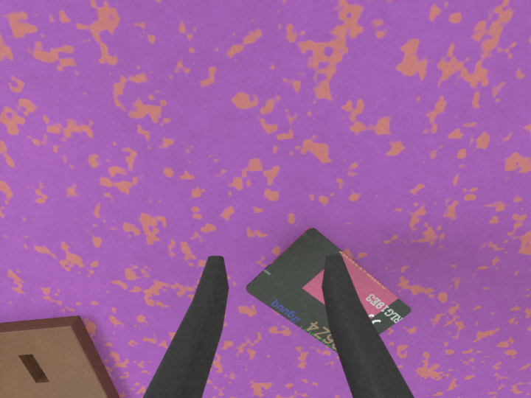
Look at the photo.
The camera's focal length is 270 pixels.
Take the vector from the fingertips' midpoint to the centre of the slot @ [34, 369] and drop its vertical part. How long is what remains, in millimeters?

167

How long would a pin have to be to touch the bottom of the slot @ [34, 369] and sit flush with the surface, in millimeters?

6

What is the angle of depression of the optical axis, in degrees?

68

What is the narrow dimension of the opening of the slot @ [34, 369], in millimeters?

9

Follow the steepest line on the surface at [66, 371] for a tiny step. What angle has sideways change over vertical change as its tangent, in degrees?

90

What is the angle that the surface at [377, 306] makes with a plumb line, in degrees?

90

